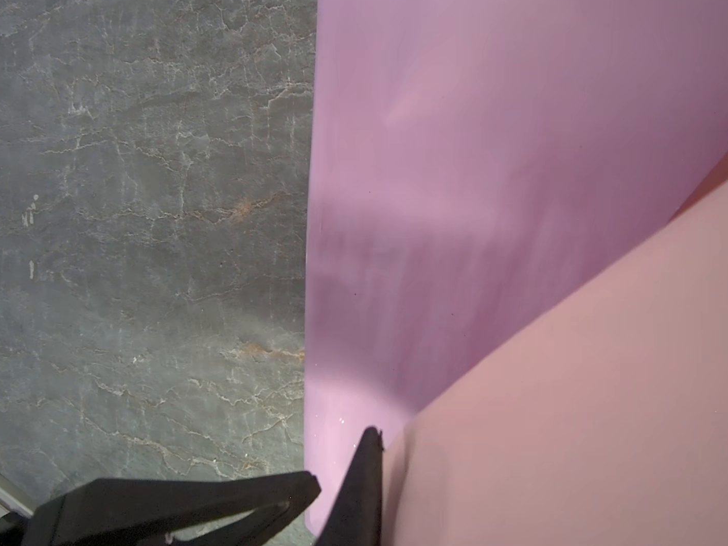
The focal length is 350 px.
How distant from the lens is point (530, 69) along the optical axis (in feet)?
0.49

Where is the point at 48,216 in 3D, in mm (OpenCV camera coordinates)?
(-306, -53, 366)

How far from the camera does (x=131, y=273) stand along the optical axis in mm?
325

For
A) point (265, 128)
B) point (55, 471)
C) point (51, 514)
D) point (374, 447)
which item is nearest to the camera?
point (374, 447)

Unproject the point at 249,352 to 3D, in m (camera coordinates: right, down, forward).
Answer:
(-0.087, 0.056, 0.281)

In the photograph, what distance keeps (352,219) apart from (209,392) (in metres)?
0.19

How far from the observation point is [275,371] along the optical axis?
272 mm

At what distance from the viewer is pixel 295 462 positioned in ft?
0.90

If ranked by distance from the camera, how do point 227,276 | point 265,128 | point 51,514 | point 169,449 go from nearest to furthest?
point 51,514
point 265,128
point 227,276
point 169,449

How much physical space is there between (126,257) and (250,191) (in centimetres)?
14.5

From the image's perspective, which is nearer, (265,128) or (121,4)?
(265,128)

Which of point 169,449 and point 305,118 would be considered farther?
point 169,449

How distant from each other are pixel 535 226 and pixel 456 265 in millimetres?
42

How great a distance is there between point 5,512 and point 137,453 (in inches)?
9.10

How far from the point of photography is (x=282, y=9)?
0.24 meters

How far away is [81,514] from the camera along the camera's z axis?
12.9 centimetres

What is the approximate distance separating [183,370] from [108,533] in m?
0.20

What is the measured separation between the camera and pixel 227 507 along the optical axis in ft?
0.46

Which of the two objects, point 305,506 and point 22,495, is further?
point 22,495

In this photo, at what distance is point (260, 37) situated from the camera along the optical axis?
0.819ft

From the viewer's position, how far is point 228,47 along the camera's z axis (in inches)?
10.31

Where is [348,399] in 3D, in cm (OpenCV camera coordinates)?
(-0.9, 7.5, 23.0)

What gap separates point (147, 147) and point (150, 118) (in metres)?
0.02
